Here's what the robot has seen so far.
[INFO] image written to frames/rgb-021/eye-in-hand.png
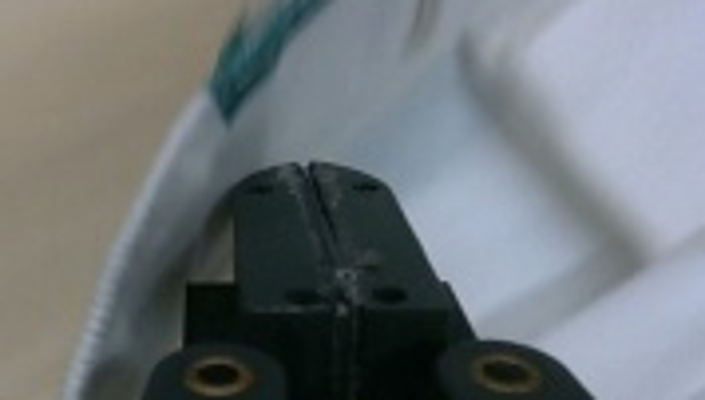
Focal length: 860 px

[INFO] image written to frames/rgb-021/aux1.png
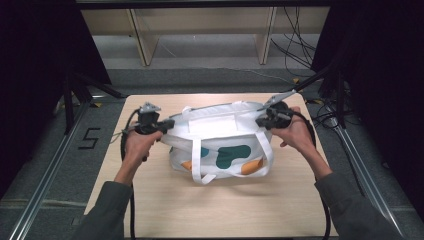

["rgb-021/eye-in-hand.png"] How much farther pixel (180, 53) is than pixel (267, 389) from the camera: 27.1 centimeters.
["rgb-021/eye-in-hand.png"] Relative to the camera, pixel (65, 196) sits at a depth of 29.2 centimeters.
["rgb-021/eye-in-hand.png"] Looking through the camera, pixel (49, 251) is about 27.8 centimeters away.
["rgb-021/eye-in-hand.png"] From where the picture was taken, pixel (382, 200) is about 10.9 centimeters away.
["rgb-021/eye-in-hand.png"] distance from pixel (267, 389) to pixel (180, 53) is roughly 28.8 centimeters
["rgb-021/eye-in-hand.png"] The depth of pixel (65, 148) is 30.3 centimeters.
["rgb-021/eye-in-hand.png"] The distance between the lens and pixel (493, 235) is 25.1 centimeters.
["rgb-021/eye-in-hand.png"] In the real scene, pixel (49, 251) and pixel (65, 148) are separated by 4.4 centimeters, point to point.
